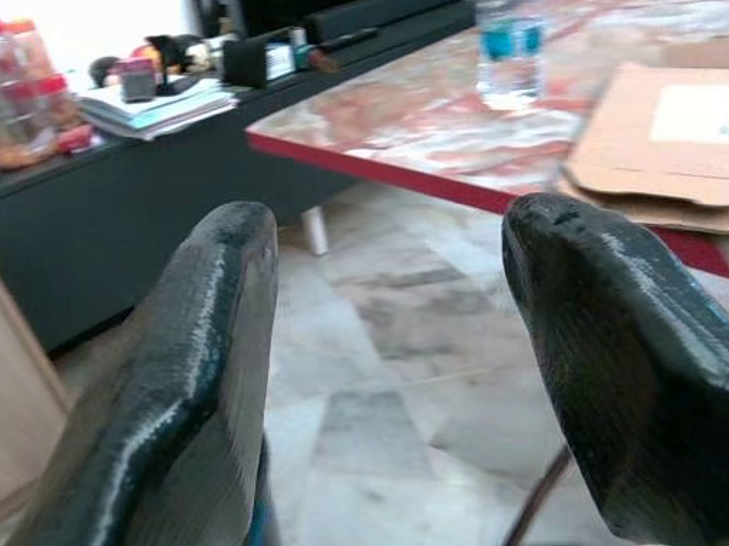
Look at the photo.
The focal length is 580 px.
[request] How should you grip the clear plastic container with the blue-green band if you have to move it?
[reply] Gently, keeping it upright
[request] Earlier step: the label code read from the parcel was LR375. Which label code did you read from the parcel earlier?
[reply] The label code I read from the parcel was LR375.
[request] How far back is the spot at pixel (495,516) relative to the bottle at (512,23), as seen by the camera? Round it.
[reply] The spot at pixel (495,516) is more remote from the camera than the bottle at (512,23) by 48cm.
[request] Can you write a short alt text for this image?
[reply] Two dark gripper fingers in front of a marble-patterned table with a red edge, with a cluttered dark cabinet behind.
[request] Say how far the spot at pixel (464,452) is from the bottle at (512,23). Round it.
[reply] The distance of the spot at pixel (464,452) from the bottle at (512,23) is about 79cm.
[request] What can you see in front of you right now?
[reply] I see my two dark gripper fingers over a pale patterned floor, a red-edged table holding brown cardboard and a clear container, and a dark cabinet with papers and red-lidded jars on it.
